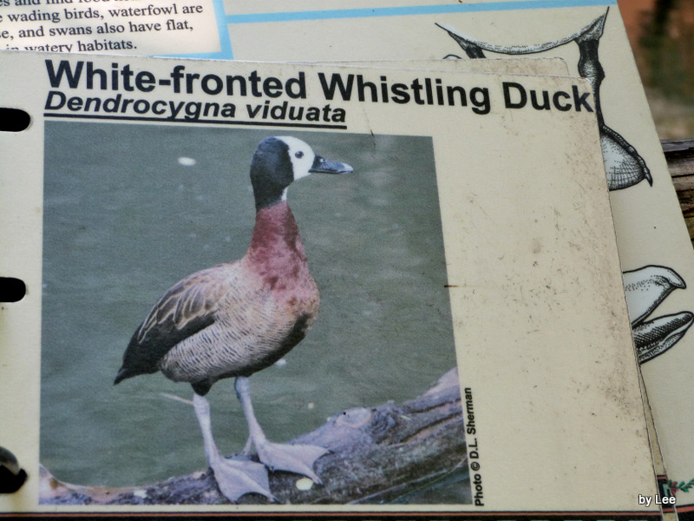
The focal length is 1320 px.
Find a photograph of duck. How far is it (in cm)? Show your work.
Location: (234, 305)
Opposite edges: (43, 336), (442, 273)
Span in the image = sqrt((442 - 43)^2 + (336 - 273)^2) = 404 px
Physical span: about 13.3 cm
Depth = focal length * physical span / span in the image = 1320 * 13.3 / 404 = 43.5 cm
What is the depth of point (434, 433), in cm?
43.2
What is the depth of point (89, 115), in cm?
44.8
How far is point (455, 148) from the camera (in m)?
0.471
